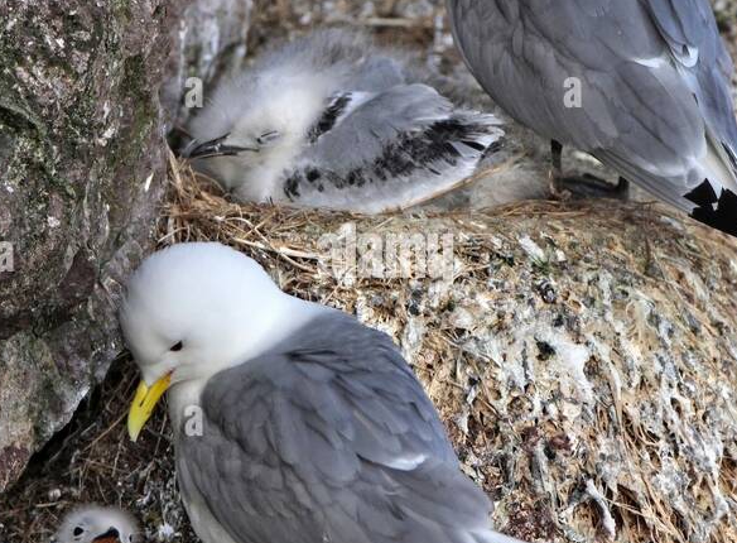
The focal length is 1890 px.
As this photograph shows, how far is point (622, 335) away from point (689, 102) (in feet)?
2.13

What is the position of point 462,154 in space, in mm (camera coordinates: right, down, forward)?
(275, -341, 5531)

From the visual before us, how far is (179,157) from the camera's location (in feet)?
18.4

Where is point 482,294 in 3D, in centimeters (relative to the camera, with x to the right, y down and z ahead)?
(31, 6, 511)

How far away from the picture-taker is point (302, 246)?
5228mm

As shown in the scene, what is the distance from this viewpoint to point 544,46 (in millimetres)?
5243

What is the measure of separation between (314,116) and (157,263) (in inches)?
46.0

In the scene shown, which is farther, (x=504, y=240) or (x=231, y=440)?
(x=504, y=240)

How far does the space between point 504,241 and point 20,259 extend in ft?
4.75

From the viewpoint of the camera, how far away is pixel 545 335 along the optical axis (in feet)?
16.6

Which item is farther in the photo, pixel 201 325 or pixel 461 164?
pixel 461 164

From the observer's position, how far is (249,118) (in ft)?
18.1

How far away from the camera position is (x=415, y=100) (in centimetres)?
559

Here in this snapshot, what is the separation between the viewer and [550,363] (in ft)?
16.5

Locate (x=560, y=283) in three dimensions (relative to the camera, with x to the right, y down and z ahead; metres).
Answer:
(0.53, 0.03, 5.16)

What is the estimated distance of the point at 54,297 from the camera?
4.64 m

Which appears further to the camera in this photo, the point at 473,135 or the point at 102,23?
the point at 473,135

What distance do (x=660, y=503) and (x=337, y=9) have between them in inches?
97.6

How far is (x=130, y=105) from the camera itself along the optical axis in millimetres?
4833

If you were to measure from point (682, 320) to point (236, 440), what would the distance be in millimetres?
1418

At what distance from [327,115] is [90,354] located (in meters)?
1.13
